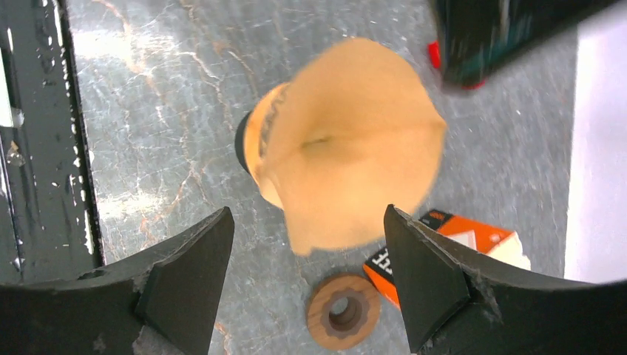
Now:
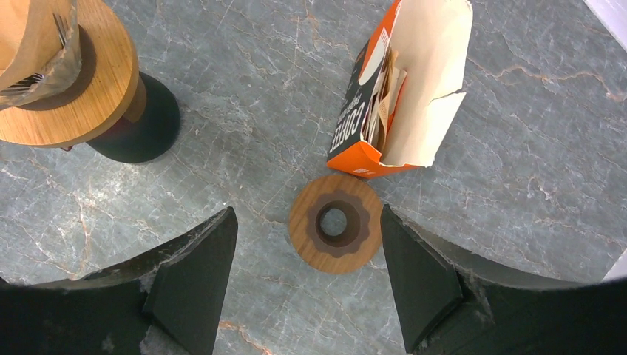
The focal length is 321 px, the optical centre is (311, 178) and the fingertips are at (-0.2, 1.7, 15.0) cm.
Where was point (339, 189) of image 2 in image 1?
[362, 292]
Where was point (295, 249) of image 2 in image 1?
[304, 309]
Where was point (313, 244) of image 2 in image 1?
[320, 316]
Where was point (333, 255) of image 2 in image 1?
[327, 332]
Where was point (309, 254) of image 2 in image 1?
[313, 322]
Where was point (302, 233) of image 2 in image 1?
[320, 305]
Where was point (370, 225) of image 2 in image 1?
[363, 327]
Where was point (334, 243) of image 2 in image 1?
[334, 325]
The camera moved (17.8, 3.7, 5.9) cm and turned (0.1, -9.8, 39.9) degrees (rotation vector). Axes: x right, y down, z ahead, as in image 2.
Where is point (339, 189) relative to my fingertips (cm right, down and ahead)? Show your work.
Match in image 1: (362, 292)
Lens distortion: small
Corrected for the turn = (362, 292) rotated by (-0.1, 9.8, -39.9) degrees = (483, 218)
Parallax in x = 483 − 339 = 144 px
Pixels from centre = 483 − 311 = 172 px
Depth = (focal length × move right − pixels from centre × move ahead) ÷ parallax = (321 × 17.8 − 172 × 5.9) ÷ 144 = (5713.8 − 1014.8) ÷ 144 = 4699 ÷ 144 = 32.6 cm
Right of the camera = (x − centre x) × depth ÷ focal length = (339 − 311) × 32.6 ÷ 321 = 2.8 cm
Down from the camera = (y − centre y) × depth ÷ focal length = (189 − 178) × 32.6 ÷ 321 = 1.1 cm
From the fingertips = (right, down, depth) − fingertips = (2.8, 1.1, 32.6) − (-0.2, 1.7, 15.0) = (3.0, -0.6, 17.6) cm
If I closed now, would that point be between the fingertips? no
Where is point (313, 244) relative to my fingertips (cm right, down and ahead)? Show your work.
Match in image 1: (320, 316)
Lens distortion: small
Corrected for the turn = (320, 316) rotated by (-0.1, 9.8, -39.9) degrees = (463, 264)
Parallax in x = 463 − 313 = 150 px
Pixels from centre = 463 − 311 = 152 px
Depth = (focal length × move right − pixels from centre × move ahead) ÷ parallax = (321 × 17.8 − 152 × 5.9) ÷ 150 = (5713.8 − 896.8) ÷ 150 = 4817 ÷ 150 = 32.1 cm
Right of the camera = (x − centre x) × depth ÷ focal length = (313 − 311) × 32.1 ÷ 321 = 0.2 cm
Down from the camera = (y − centre y) × depth ÷ focal length = (244 − 178) × 32.1 ÷ 321 = 6.6 cm
From the fingertips = (right, down, depth) − fingertips = (0.2, 6.6, 32.1) − (-0.2, 1.7, 15.0) = (0.4, 4.9, 17.1) cm
If I closed now, would that point be between the fingertips? no
